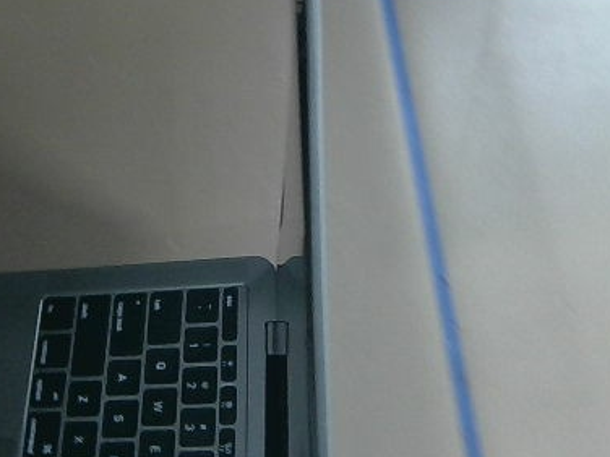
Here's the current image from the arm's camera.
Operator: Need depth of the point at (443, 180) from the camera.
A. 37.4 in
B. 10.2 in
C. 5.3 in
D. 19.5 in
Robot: D.
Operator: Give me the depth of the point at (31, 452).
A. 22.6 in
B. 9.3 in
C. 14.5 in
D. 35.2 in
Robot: C.
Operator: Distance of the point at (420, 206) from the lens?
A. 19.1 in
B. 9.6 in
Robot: A.
